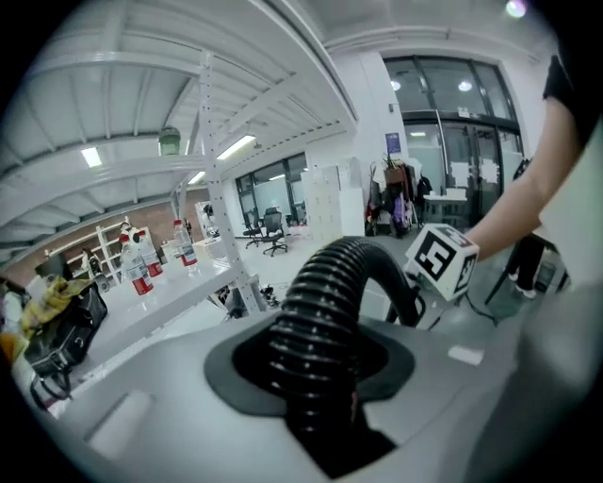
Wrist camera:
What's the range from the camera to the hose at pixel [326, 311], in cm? 7 cm
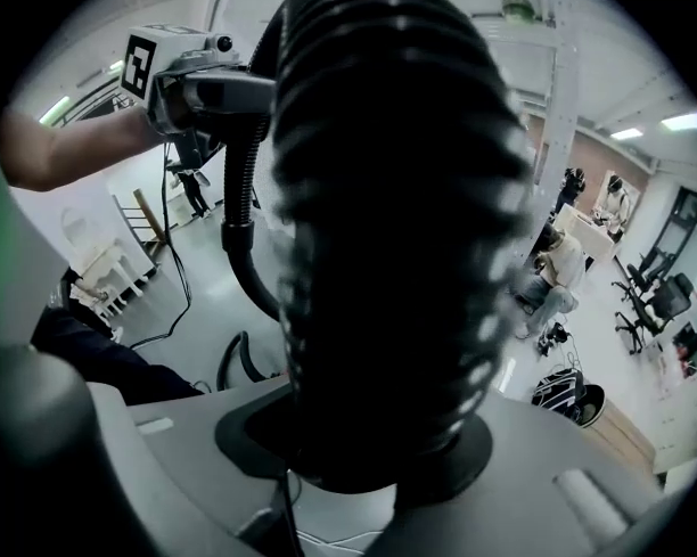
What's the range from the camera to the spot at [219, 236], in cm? 220 cm
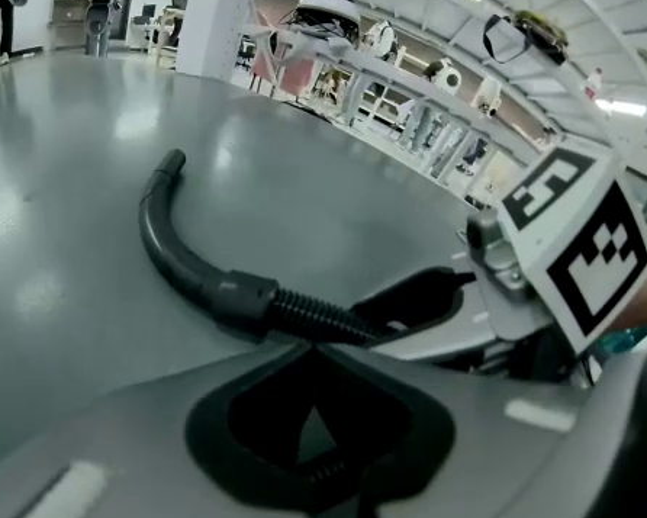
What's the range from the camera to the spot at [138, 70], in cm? 62 cm
